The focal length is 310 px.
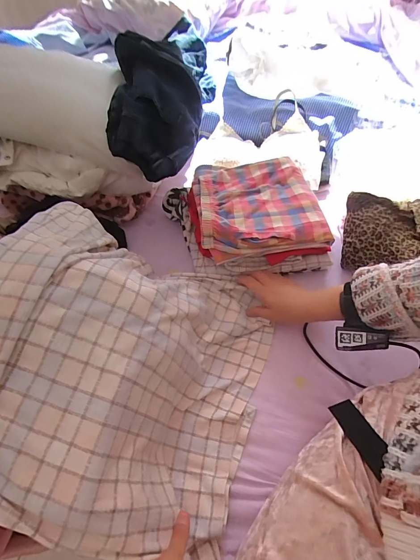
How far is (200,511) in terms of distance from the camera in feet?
1.394

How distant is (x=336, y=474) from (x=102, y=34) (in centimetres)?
135.3

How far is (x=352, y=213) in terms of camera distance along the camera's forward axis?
607 millimetres

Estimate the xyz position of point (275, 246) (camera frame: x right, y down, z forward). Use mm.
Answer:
(117, -59, 548)

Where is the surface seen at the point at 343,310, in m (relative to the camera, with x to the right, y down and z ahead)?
(0.200, 0.045, 0.464)

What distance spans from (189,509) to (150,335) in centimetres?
25.1

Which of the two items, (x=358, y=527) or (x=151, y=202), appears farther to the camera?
(x=151, y=202)

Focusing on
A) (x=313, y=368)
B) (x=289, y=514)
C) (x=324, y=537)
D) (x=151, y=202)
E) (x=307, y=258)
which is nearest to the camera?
(x=324, y=537)

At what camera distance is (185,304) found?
1.626ft

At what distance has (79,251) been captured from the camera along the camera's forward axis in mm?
441

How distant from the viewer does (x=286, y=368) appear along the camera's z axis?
0.524 meters

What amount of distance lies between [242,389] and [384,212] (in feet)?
1.378

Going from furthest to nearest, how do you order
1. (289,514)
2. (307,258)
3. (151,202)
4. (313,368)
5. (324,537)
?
(151,202) > (307,258) > (313,368) > (289,514) > (324,537)

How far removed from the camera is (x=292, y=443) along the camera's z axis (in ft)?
1.550

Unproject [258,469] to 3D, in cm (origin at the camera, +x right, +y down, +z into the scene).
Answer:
(7.1, 28.2, 46.0)

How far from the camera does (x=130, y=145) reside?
54.1 centimetres

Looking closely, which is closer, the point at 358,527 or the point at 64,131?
the point at 358,527

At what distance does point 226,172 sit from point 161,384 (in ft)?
1.457

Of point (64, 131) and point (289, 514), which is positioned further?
point (64, 131)

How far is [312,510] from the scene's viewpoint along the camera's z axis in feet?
1.106

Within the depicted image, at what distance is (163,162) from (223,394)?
1.362 feet

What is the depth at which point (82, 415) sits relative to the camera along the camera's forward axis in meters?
0.347

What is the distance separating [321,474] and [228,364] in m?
0.214
